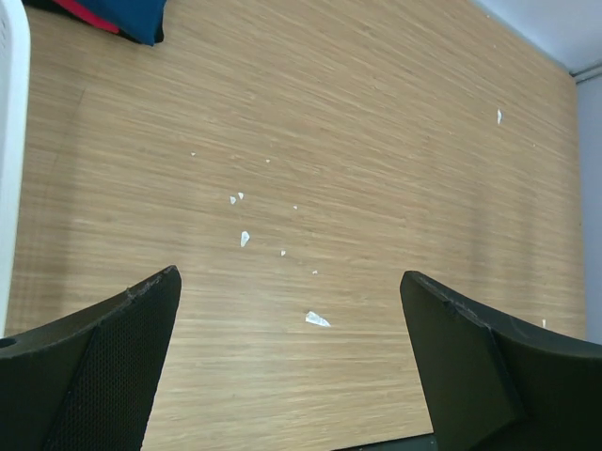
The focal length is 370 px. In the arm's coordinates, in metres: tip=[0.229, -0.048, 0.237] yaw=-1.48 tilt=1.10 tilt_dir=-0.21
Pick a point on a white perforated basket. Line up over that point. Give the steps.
White perforated basket: pixel (13, 115)
Where the gripper would land: (173, 278)
Offset right in the picture: about -0.116 m
Offset up in the picture: about 0.096 m
Picture right, in the arm's axes = (cos(yaw), sin(yaw)) = (cos(-1.48), sin(-1.48)) = (0.091, -0.996)
Picture up, in the arm's axes = (-sin(yaw), cos(yaw)) = (0.996, 0.091)
Move = offset right * picture right + offset up * picture up = -0.116 * (0.091, -0.996) + 0.096 * (0.996, 0.091) = (0.085, 0.124) m
New position = tip + move = (0.229, -0.048) + (0.085, 0.124) = (0.314, 0.076) m
Distance to move = sqrt(0.085^2 + 0.124^2) = 0.150 m
Lined up already (within 0.02 m)? 0.150 >= 0.02, so no
